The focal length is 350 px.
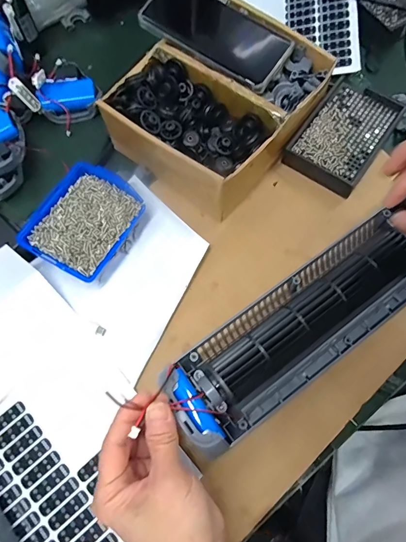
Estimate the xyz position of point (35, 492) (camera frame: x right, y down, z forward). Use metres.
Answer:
(-0.152, 0.201, 0.308)

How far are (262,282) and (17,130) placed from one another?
32.1 centimetres

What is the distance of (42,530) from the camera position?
11.69 inches

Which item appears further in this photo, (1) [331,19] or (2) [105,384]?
(1) [331,19]

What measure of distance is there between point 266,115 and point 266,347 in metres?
0.24

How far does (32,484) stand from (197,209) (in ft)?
1.05

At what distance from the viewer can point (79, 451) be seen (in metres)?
0.32

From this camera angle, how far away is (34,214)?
36.5 cm

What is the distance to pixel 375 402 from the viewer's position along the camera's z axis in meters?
0.33

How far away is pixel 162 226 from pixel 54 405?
0.700 feet

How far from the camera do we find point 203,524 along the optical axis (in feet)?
0.69

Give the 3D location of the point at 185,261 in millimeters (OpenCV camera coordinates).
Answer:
(-18, -8, 381)

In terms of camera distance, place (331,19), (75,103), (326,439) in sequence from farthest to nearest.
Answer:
(331,19) > (75,103) > (326,439)

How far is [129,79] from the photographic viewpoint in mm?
386

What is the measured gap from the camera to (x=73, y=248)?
1.180 feet

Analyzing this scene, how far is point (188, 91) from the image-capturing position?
0.42 meters

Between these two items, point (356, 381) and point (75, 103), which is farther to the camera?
point (75, 103)

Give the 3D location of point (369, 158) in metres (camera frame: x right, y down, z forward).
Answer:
(0.193, -0.128, 0.413)

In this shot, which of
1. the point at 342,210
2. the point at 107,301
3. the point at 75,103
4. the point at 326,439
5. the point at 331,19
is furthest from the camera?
the point at 331,19

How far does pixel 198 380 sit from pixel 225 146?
0.25 meters

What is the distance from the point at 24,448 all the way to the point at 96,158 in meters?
0.32

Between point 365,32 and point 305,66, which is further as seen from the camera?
point 365,32

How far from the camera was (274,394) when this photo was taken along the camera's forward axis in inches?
11.03
